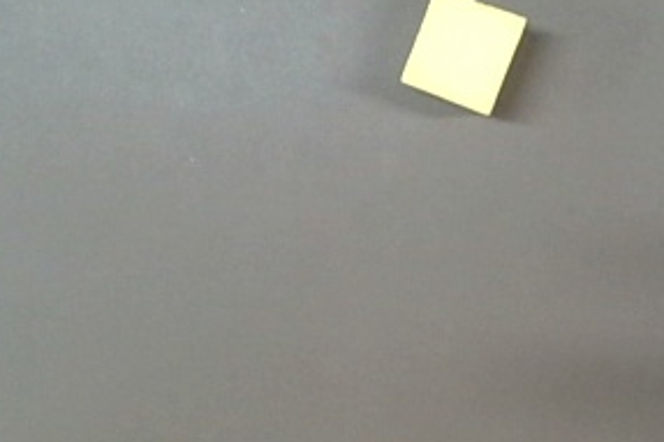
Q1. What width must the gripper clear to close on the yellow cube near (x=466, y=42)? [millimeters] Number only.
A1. 58

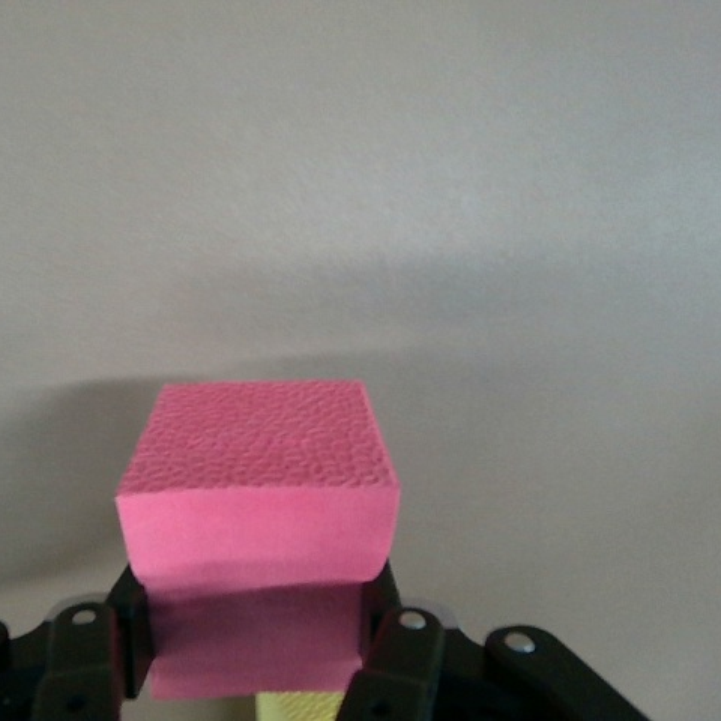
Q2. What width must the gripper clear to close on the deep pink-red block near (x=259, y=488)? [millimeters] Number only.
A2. 58

